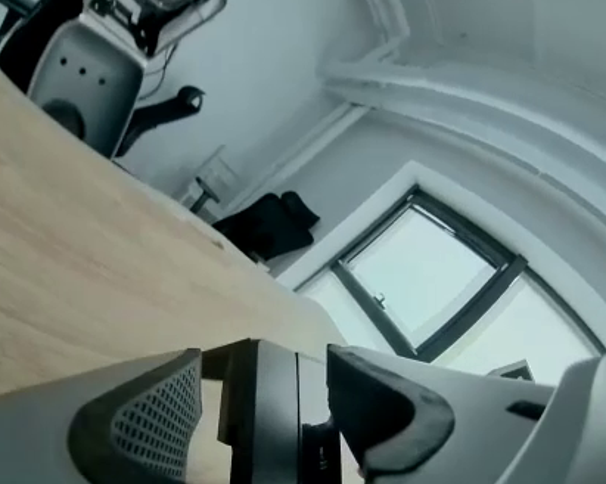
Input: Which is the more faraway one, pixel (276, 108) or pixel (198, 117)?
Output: Pixel (276, 108).
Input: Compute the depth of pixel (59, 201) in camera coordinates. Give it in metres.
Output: 0.14 m.
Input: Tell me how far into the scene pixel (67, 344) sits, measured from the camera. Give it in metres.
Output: 0.09 m.
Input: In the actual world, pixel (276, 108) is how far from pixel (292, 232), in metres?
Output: 1.23 m.
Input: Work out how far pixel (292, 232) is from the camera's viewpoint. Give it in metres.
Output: 1.53 m.
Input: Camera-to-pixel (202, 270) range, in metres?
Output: 0.32 m.
